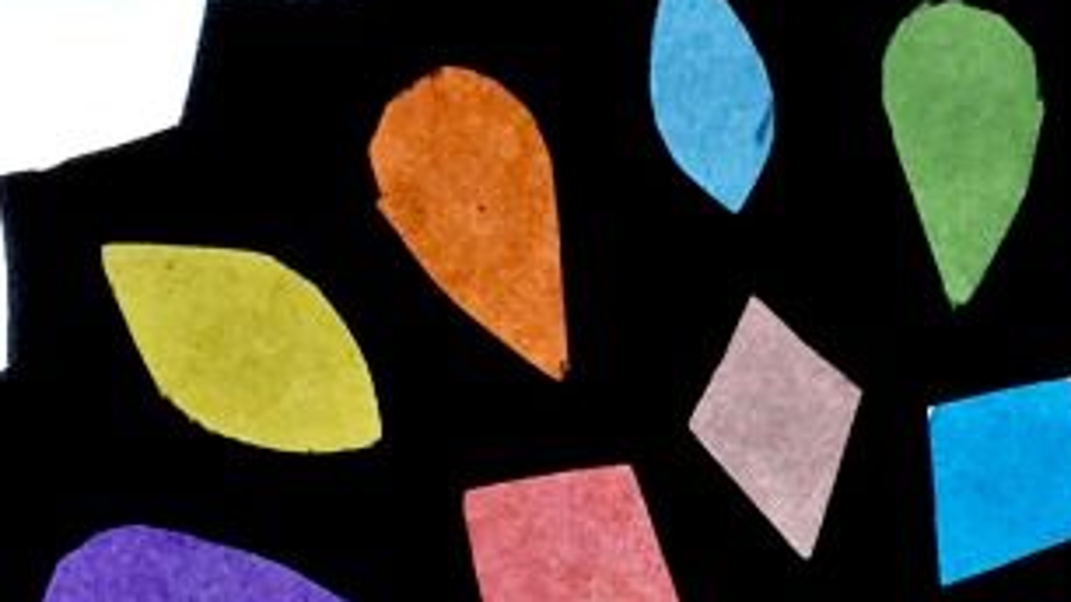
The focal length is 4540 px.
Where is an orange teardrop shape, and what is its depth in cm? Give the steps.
Position in the image: (477, 204)
Edges: (421, 78), (554, 379)
Span in pixels = √((554 - 421)² + (379 - 78)²) = 329 px
Actual span ≈ 3.5 cm
Distance from the camera = focal length × actual span / span in pixels = 4540 × 3.5 / 329 = 48.3 cm
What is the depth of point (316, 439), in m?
0.476
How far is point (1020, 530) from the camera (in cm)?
49.0
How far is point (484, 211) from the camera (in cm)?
48.0
